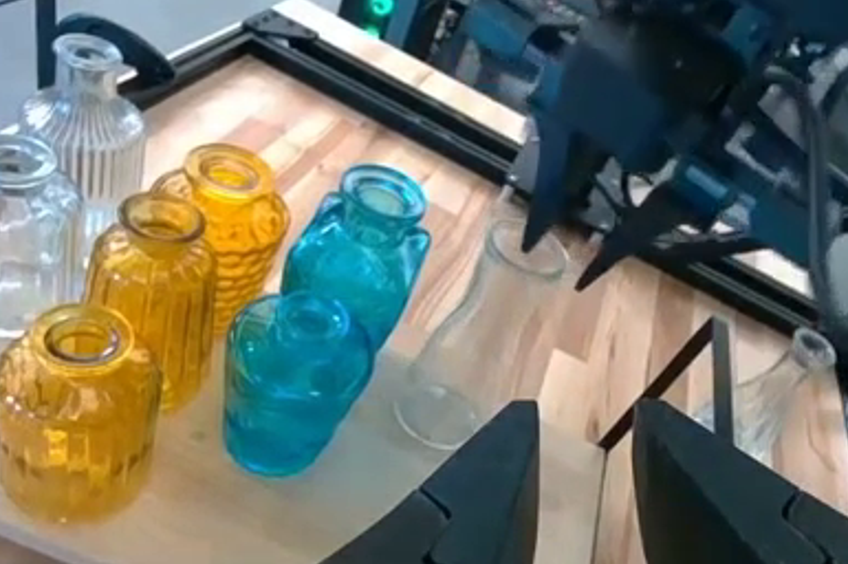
If I put my fingers on the left side of the yellow vase at column 153, row 278, from the camera's view, are they between the yellow vase at column 153, row 278 and the teal-blue vase at column 357, row 256?
(a) no
(b) yes
=> (a)
Panning which way, left or right, would bring the yellow vase at column 153, row 278 through the centre of the view before it exits?
(a) left
(b) right
=> (a)
Wedging a spacer between the teal-blue vase at column 357, row 256 and the amber-yellow vase at column 78, row 371, should it be placed just right or left of the teal-blue vase at column 357, row 256 in the image?
(a) left
(b) right
=> (a)
If this photo were flipped upside down, would the yellow vase at column 153, row 278 appear above the amber-yellow vase at column 78, row 371?
(a) yes
(b) no
=> (b)
